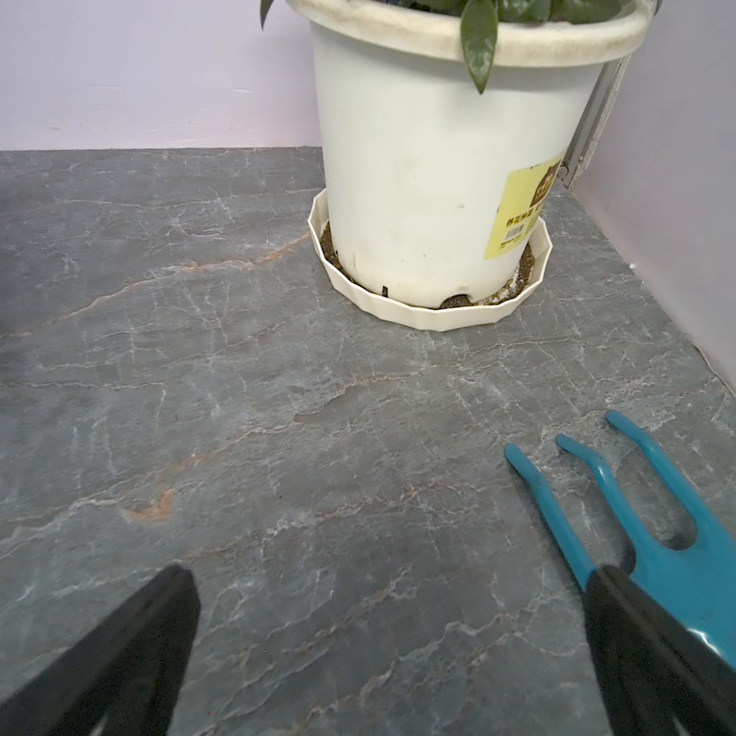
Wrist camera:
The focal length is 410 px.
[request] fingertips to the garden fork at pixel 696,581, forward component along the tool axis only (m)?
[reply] 0.05 m
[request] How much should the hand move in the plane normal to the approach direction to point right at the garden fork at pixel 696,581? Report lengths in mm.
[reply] Right by 123 mm and down by 58 mm
